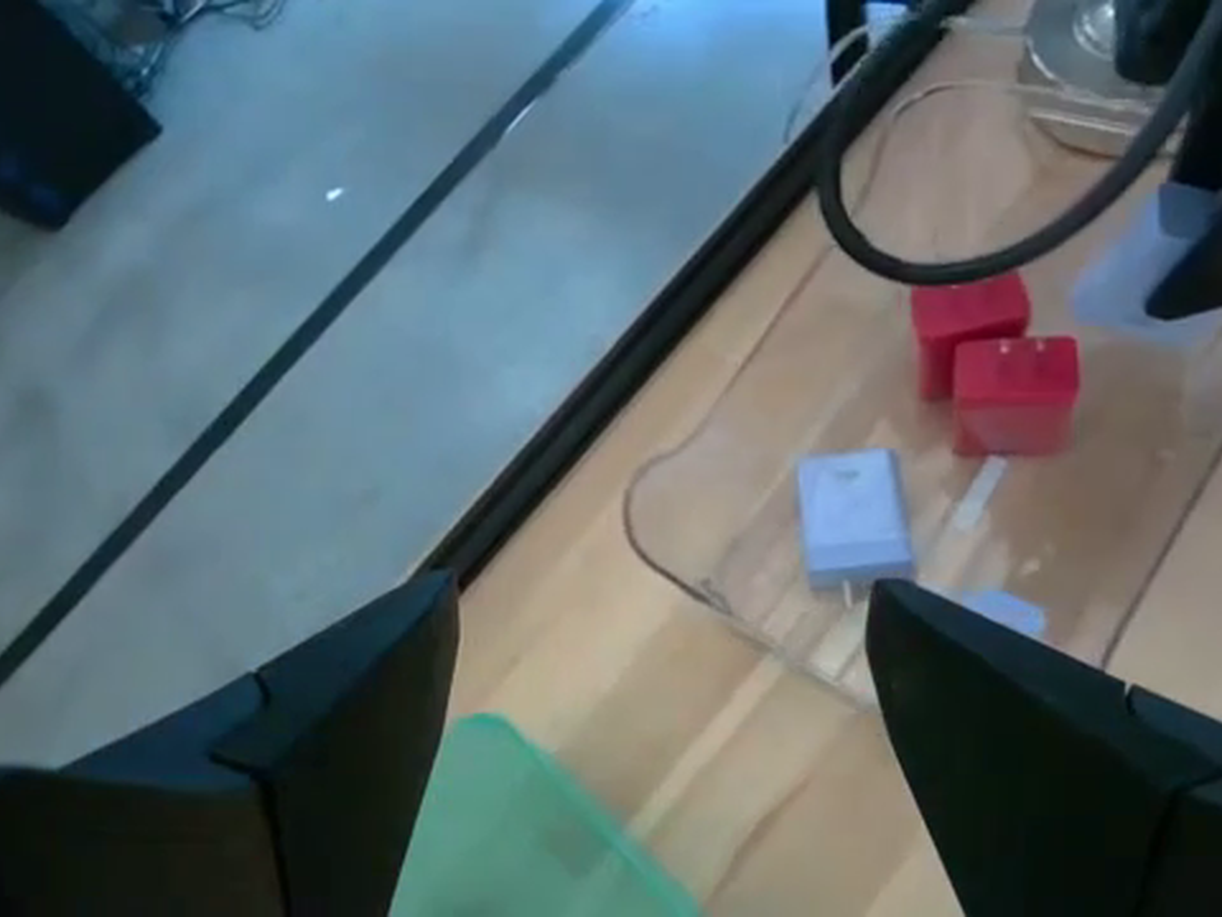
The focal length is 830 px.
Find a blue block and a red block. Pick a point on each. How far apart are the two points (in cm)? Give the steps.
Blue block: at (856, 526), depth ≈ 36.0 cm
Red block: at (978, 309), depth ≈ 35.3 cm
Gap in the image plane ≈ 10.6 cm
Depth gap = 36.0 - 35.3 = 0.7 cm
Total distance = sqrt(gap in the image plane^2 + depth gap^2) = sqrt(10.6^2 + 0.7^2) = 10.6 cm
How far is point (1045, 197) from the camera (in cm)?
43.4
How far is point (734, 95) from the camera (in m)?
1.718
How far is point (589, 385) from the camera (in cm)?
45.6
